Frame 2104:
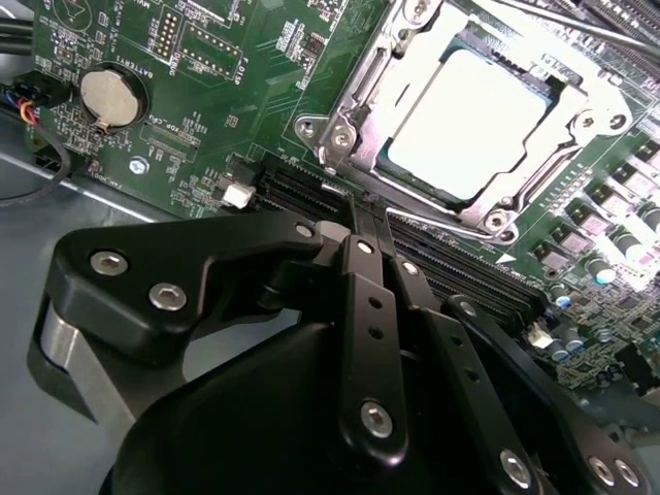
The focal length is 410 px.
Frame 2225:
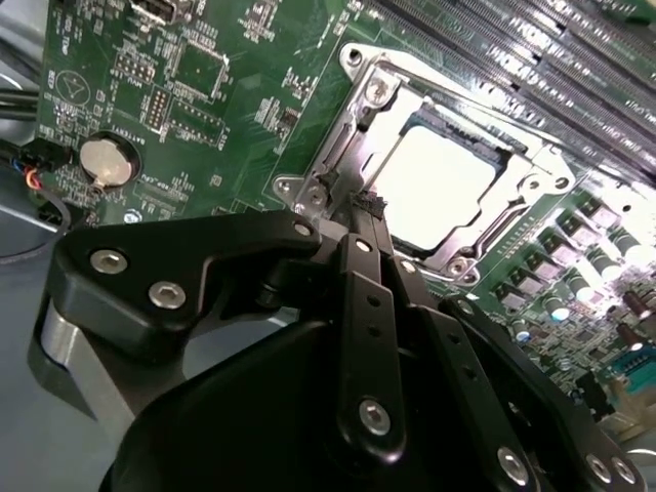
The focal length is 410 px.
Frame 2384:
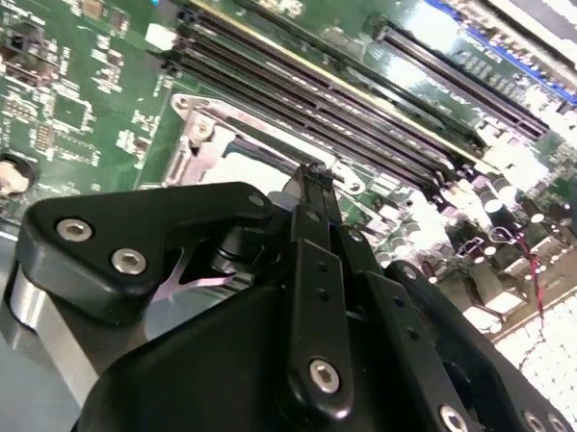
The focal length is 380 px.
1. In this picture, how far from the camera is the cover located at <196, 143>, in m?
0.181 m
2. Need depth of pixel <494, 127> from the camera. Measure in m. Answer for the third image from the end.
0.138 m
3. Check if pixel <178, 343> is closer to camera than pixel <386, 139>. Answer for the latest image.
Yes
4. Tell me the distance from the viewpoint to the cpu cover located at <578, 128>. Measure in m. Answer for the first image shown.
0.138 m
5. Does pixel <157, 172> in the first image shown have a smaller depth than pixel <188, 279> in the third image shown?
No
